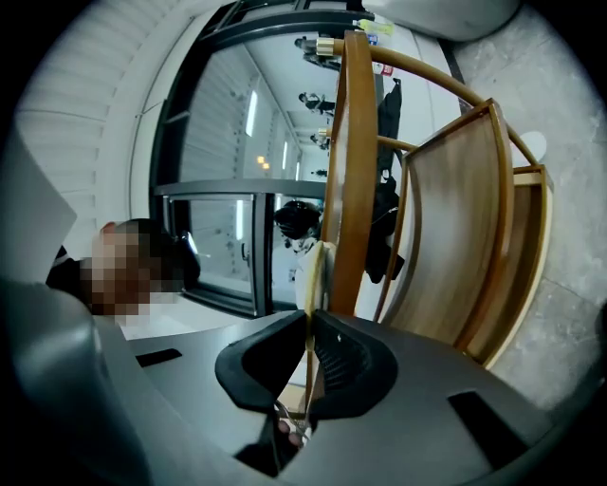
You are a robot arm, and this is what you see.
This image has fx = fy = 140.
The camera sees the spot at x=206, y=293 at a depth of 1028mm.
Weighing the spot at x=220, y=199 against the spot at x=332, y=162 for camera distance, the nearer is the spot at x=332, y=162.
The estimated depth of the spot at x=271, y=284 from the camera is 1009mm.
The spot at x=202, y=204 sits 963mm from the camera.
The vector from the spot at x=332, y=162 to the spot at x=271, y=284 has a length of 911mm.
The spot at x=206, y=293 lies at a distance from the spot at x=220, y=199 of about 809mm.
